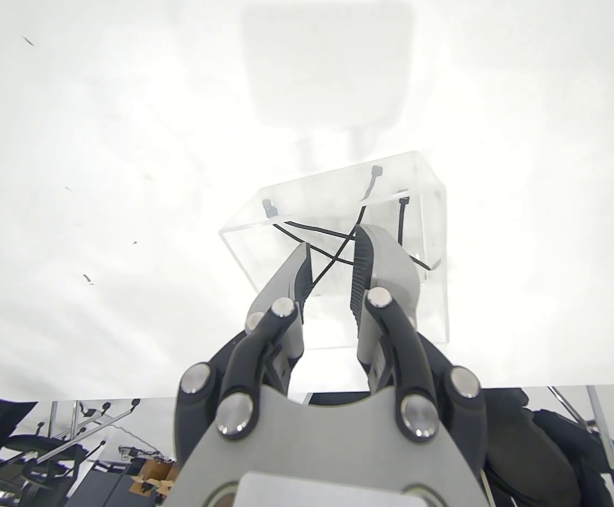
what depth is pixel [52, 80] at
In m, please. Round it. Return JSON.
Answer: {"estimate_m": 0.13}
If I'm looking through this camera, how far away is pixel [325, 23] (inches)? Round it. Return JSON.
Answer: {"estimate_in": 4}
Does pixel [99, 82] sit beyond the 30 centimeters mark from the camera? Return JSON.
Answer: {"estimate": false}
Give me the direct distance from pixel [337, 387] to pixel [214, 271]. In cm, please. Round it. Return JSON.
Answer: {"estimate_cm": 19}
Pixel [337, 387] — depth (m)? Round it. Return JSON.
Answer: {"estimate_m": 0.27}
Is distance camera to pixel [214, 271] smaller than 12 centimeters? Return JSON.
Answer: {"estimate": false}
